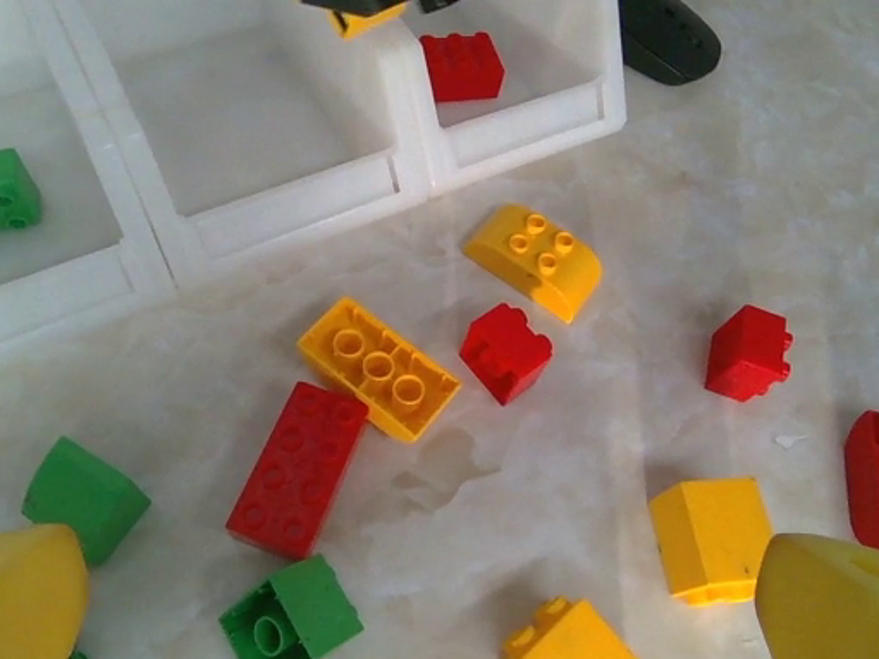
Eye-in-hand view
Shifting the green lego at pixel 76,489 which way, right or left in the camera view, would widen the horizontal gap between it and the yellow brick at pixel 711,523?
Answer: left
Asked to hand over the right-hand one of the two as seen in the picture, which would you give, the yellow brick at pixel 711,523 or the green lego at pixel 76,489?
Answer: the yellow brick
